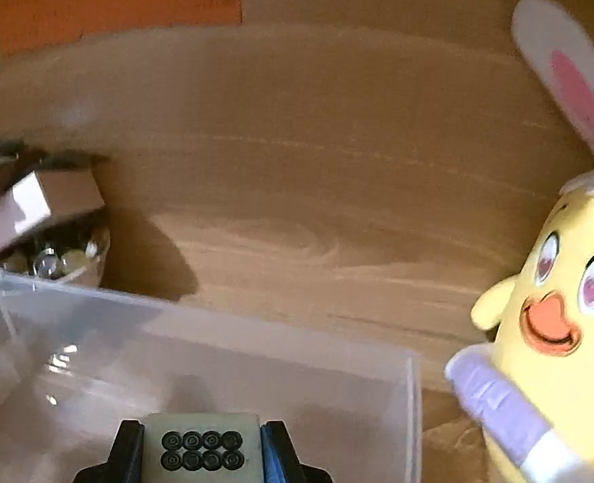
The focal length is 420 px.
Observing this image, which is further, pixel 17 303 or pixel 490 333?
pixel 490 333

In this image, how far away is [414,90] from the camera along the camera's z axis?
249mm

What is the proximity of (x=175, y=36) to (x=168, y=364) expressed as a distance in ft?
0.706

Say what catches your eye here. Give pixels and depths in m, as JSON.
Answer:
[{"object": "pale mahjong tile", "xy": [202, 479], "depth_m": 0.095}]

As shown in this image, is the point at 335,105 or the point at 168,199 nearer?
the point at 335,105

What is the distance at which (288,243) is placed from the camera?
31.2cm

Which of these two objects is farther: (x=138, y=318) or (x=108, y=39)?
(x=108, y=39)

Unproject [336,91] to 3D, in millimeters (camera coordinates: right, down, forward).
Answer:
(29, -97, 259)

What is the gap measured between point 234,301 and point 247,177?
0.106 m

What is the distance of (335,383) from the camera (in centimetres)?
20.5

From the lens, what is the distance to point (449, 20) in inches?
8.80

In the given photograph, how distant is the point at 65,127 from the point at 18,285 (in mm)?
147

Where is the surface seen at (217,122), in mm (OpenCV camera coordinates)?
(-51, -84, 280)

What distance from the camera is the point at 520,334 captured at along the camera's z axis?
0.196 metres

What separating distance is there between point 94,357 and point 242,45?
22.2 centimetres

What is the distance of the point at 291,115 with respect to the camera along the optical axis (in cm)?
27.1

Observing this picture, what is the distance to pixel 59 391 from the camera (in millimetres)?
229

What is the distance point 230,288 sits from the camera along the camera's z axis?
335 mm
